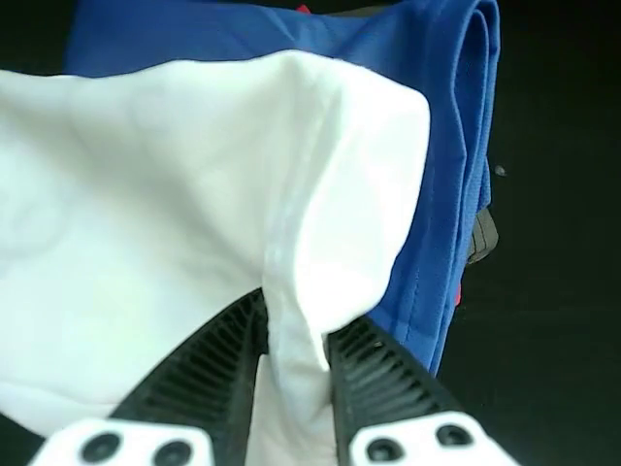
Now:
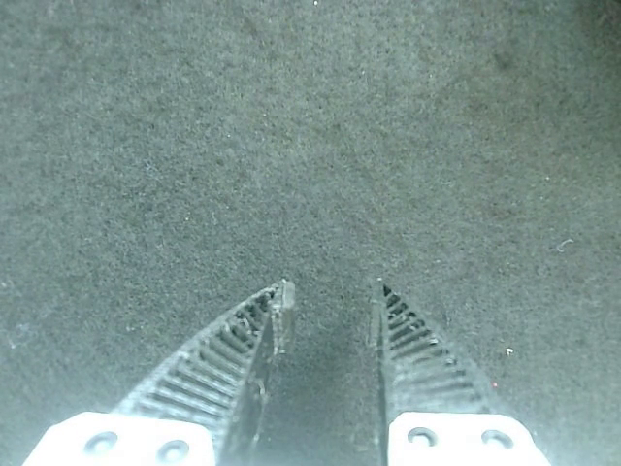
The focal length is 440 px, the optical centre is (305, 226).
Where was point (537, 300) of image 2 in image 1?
out of view
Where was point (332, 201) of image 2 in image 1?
out of view
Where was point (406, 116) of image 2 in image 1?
out of view
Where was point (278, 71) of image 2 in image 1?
out of view
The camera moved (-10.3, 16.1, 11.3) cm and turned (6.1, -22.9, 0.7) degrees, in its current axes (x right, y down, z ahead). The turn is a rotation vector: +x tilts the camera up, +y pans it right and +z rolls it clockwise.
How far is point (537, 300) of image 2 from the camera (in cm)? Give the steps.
In image 1: out of view, so can't triangulate
Estimated depth ≈ 13.7 cm
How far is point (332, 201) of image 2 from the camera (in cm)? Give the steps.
In image 1: out of view, so can't triangulate
Estimated depth ≈ 14.7 cm
